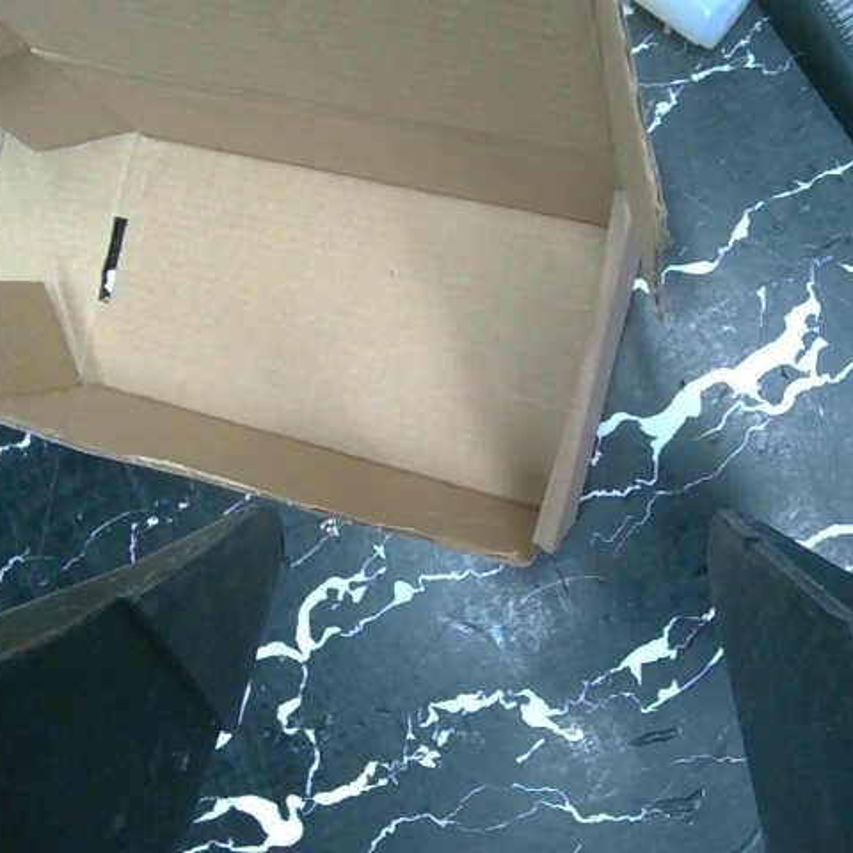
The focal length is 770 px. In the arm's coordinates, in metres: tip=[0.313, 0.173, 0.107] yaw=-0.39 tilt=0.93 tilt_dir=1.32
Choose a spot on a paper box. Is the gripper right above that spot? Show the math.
Paper box: at (253, 230)
Where the gripper would land: (527, 512)
Offset right in the picture ≈ -0.100 m
Offset up in the picture ≈ 0.092 m
Picture right, in the arm's axes = (cos(yaw), sin(yaw)) = (cos(-0.39), sin(-0.39)) = (0.925, -0.380)
Picture up, in the arm's axes = (-sin(yaw), cos(yaw)) = (0.380, 0.925)
Move = offset right × picture right + offset up × picture up = -0.100 × (0.925, -0.380) + 0.092 × (0.380, 0.925) = (-0.058, 0.123) m
Target = tip + move = (0.313, 0.173) + (-0.058, 0.123) = (0.255, 0.296) m
Length of the move = √((-0.058)² + 0.123²) = 0.136 m
Lined up (within 0.02 m)? 0.136 ≥ 0.02, so no
